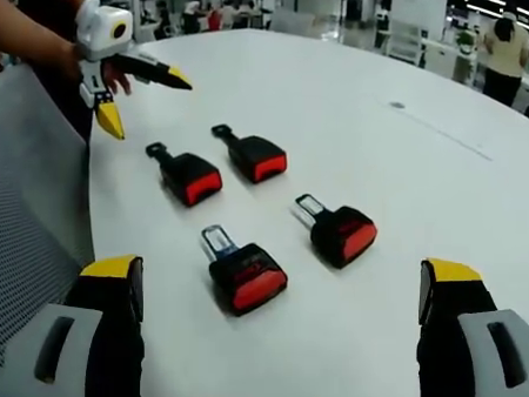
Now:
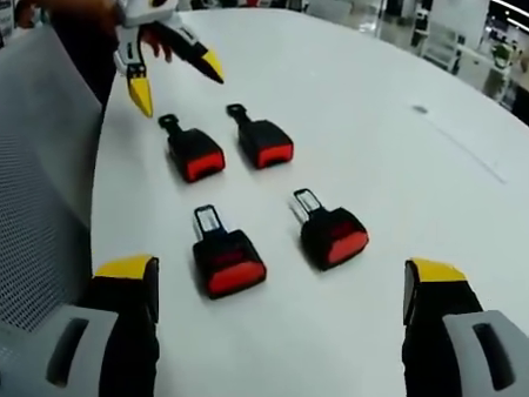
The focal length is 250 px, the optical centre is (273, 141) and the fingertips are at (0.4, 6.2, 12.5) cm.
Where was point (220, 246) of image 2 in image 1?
[236, 262]
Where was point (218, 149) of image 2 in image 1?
[213, 170]
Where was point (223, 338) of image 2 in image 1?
[251, 351]
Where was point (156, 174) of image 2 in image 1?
[154, 203]
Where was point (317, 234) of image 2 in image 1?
[327, 235]
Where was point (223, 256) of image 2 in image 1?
[241, 271]
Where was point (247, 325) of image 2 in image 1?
[273, 335]
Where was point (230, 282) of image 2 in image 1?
[254, 295]
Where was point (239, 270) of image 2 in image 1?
[260, 282]
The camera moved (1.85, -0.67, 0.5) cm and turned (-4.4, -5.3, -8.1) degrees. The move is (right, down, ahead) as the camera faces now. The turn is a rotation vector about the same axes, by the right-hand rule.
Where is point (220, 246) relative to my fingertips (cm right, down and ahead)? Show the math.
Same point in image 1: (236, 262)
Lens distortion: significant, but it mostly cancels in the depth
Without the rotation = (236, 262) rotated by (4.4, 5.3, 8.1) degrees = (246, 233)
Parallax in x = 246 - 220 = 26 px
Pixels from centre = 246 - 273 = -27 px
Depth = (focal length × move right - pixels from centre × move ahead) / parallax = (250 × 1.85 - (-27) × 0.5) / 26 = (462.5 - (-13.5)) / 26 = 476 / 26 = 18.3 cm
Right of the camera ≈ -4.2 cm
Down from the camera ≈ 8.3 cm
From the fingertips = (right, down, depth) - fingertips = (-4.2, 8.3, 18.3) - (0.4, 6.2, 12.5) = (-4.6, 2.1, 5.8) cm
Would closing now pinch that exact spot? no
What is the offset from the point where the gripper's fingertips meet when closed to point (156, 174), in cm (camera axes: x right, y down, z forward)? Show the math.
Same point in image 1: (154, 203)
Lens distortion: too large to triangulate
Depth by eye ≈ 27.8 cm
Right of the camera ≈ -14.1 cm
Down from the camera ≈ 4.0 cm
From the fingertips = (right, down, depth) - fingertips = (-14.1, 4.0, 27.8) - (0.4, 6.2, 12.5) = (-14.5, -2.2, 15.3) cm
Would closing now pinch that exact spot? no
